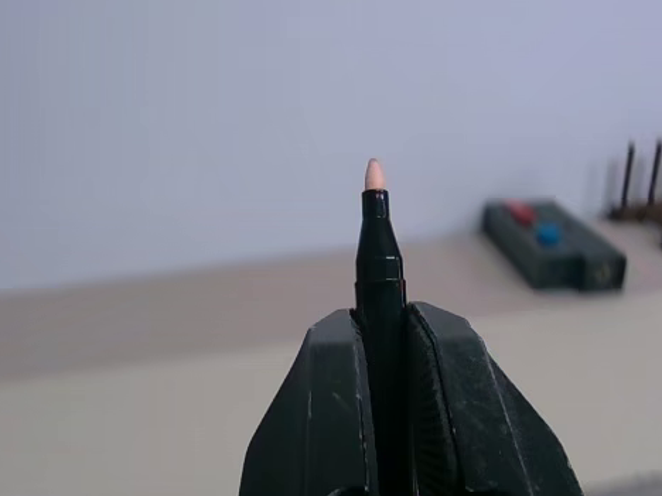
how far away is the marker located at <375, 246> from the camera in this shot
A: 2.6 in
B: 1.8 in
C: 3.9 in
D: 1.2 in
C: 3.9 in
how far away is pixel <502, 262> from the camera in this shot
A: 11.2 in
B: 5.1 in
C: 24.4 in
C: 24.4 in
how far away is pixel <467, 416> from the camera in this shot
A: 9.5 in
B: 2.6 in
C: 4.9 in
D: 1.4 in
B: 2.6 in
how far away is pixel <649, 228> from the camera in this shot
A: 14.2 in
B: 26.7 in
B: 26.7 in
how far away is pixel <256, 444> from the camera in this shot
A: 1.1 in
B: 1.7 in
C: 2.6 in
C: 2.6 in
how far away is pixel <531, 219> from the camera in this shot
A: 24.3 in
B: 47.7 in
A: 24.3 in
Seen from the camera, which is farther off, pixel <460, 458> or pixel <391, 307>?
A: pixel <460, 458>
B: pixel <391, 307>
B: pixel <391, 307>
